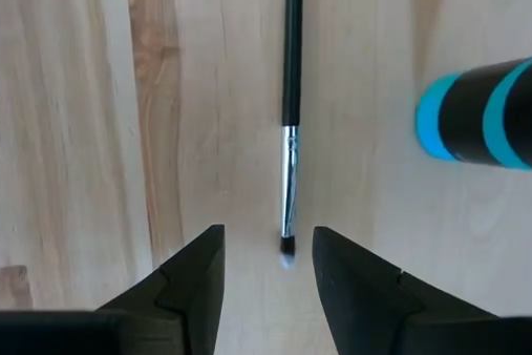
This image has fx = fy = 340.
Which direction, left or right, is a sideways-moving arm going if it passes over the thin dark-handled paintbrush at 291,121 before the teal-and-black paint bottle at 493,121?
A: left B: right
B: right
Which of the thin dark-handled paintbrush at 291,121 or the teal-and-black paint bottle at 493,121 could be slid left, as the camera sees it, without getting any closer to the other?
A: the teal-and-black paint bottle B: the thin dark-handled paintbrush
B: the thin dark-handled paintbrush
